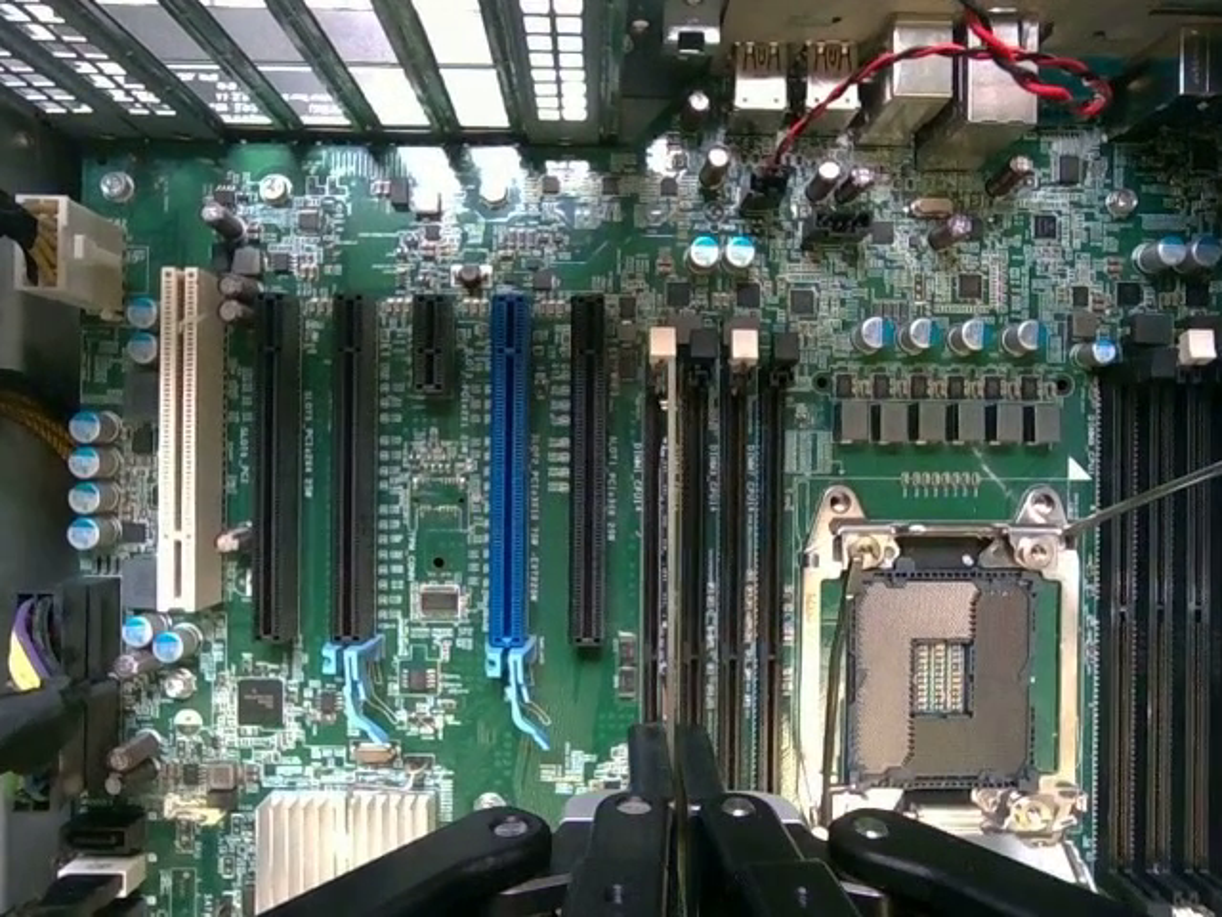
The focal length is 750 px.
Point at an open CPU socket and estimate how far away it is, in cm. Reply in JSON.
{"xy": [946, 658], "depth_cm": 20.3}
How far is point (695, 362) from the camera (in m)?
0.189
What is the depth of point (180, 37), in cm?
15.6
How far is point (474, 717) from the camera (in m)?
0.201
